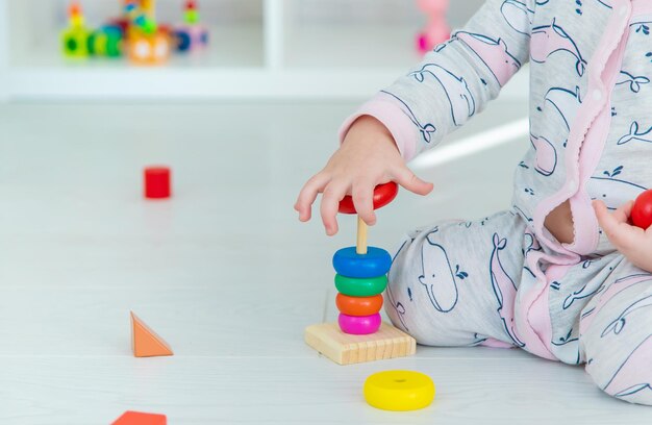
required jaw opening for the pink cuff at [390, 122] ... 0.2 ft
camera range to the pink cuff at [390, 122] ... 4.4 ft
length estimate for the stacking toy at [361, 299] ... 0.5 ft
the stacking toy at [361, 299] range from camera ... 4.4 ft
camera-to-green ring at [360, 285] distance ... 4.4 ft
